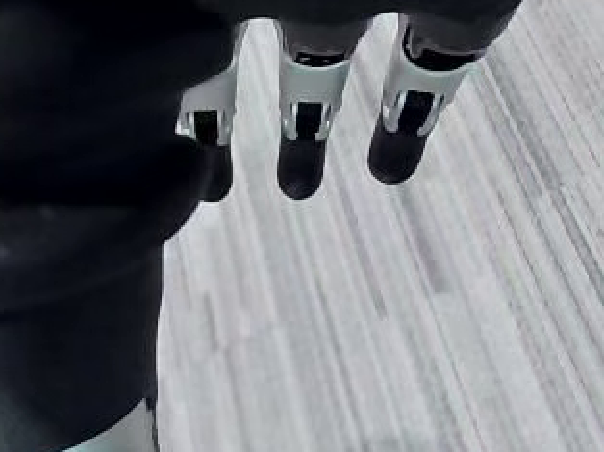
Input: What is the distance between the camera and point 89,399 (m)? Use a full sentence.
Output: The camera depth at point 89,399 is 0.058 metres.
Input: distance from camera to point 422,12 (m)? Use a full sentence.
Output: The range from the camera to point 422,12 is 0.082 metres.
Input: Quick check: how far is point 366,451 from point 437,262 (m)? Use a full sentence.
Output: The real-world distance between point 366,451 and point 437,262 is approximately 0.224 metres.
